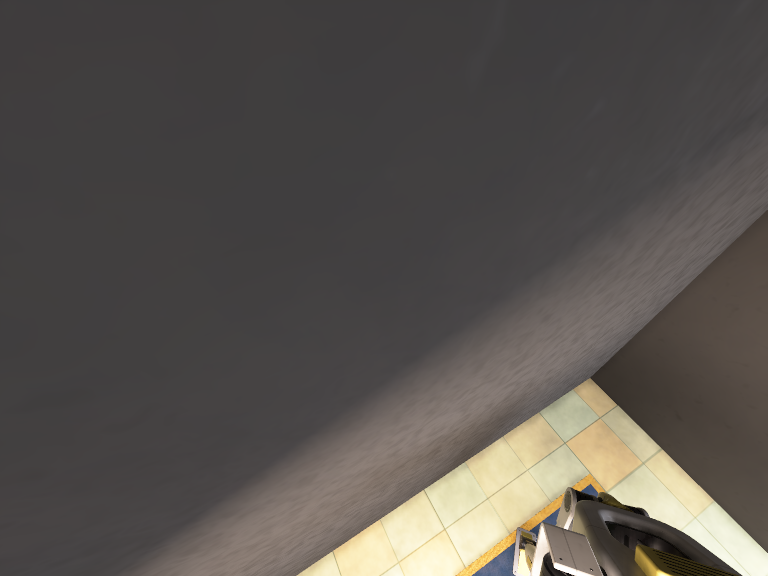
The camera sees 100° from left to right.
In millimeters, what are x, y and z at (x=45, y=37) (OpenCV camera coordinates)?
(-128, -95, 123)

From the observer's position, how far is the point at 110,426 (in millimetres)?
284

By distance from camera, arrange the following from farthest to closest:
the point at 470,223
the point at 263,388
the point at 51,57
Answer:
the point at 263,388
the point at 470,223
the point at 51,57

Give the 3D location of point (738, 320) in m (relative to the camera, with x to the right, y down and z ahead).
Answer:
(1.513, 0.139, 1.382)

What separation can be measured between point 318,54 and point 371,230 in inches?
5.15

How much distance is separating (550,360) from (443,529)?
58.05 inches

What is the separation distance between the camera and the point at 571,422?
2.221 metres

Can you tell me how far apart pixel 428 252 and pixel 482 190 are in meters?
0.079

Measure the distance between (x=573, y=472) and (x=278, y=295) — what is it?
8.135 ft

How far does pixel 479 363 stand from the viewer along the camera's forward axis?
71.2cm

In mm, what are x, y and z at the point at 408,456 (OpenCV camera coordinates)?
(79, 547, 1050)

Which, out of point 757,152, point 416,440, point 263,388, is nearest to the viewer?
point 263,388

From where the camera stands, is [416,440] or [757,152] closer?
[757,152]

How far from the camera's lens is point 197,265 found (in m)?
0.219

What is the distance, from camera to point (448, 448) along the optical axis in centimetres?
135.9

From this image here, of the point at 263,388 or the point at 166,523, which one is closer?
the point at 263,388

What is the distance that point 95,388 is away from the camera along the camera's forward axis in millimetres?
248

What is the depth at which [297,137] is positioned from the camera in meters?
0.193

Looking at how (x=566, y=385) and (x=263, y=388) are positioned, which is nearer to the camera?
(x=263, y=388)

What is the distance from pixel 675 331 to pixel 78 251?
2229mm

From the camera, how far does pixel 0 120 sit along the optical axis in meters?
0.132

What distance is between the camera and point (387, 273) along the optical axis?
1.073ft

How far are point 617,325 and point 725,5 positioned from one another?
1.252 metres
